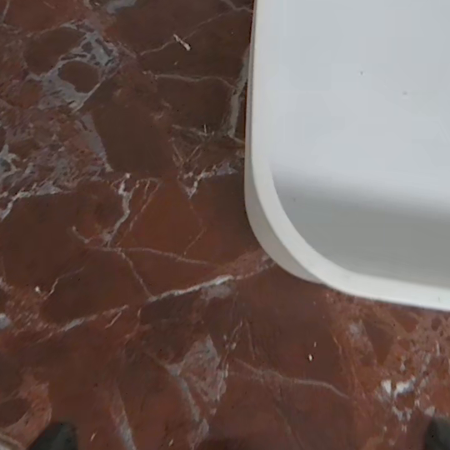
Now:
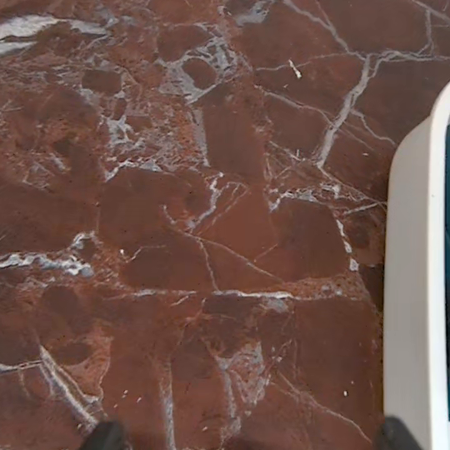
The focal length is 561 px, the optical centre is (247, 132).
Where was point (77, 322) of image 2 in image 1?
[4, 379]
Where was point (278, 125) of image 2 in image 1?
[177, 105]
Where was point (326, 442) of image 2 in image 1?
[302, 413]
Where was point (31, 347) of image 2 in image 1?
out of view
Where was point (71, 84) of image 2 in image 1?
out of view
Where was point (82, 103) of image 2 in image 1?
out of view
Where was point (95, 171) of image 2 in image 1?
out of view
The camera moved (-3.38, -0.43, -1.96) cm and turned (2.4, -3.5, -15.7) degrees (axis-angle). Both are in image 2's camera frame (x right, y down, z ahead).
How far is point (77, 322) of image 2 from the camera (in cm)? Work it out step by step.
In image 1: (4, 379)
Lens distortion: small, but non-square pixels can throw off triangulation
Estimated depth ~ 26.3 cm
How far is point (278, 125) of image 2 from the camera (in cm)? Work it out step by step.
In image 1: (177, 105)
Lens distortion: small
Without the rotation = (177, 105) rotated by (-2.4, 3.5, 15.7) degrees = (218, 115)
Disparity in x = 218 - 278 = -60 px
Pixels from centre = 218 - 247 = -29 px
Depth = (focal length * move right - pixels from centre * move ahead) / disparity = (561 * (-3.38) - (-29) * (-1.96)) / (-60) = (-1896.18 - 56.84) / (-60) = -1953.02 / (-60) = 32.6 cm
